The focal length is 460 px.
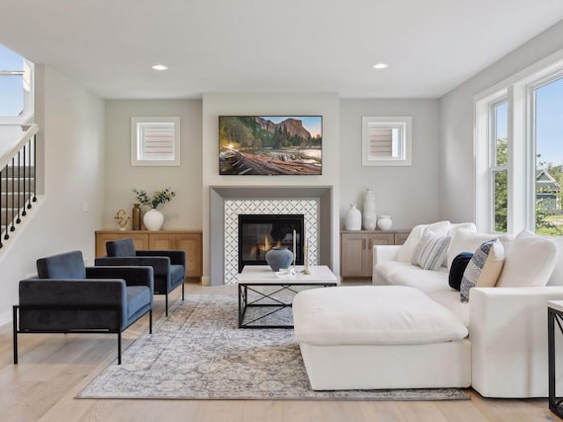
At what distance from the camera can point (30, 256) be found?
467cm

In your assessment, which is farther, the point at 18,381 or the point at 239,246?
the point at 239,246

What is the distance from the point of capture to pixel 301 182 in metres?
6.35

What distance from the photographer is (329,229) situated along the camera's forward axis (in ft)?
20.8

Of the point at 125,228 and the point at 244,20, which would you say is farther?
the point at 125,228

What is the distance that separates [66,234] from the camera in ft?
18.0

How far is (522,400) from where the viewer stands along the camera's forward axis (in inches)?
103

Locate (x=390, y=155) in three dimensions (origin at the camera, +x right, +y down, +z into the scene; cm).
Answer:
(164, -84, 694)

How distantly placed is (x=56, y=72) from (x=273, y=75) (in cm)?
251

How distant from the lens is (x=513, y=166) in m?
4.67

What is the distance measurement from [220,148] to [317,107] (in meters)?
1.46

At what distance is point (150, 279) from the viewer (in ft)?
12.8

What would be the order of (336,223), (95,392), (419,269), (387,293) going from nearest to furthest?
(95,392)
(387,293)
(419,269)
(336,223)

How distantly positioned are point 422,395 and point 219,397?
1.16 meters

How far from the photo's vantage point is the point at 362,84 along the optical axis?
5.99 meters

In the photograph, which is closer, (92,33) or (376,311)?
(376,311)

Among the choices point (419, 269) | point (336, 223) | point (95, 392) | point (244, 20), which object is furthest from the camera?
point (336, 223)

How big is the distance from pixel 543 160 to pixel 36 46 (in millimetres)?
5006

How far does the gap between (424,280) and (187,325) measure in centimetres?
216

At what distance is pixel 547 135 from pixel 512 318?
8.12ft

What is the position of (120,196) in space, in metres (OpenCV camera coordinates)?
(-2.43, -0.22, 6.84)

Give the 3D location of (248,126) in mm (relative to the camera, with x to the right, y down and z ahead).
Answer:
(-449, -1153, 6260)

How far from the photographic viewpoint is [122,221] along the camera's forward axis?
6.60 m
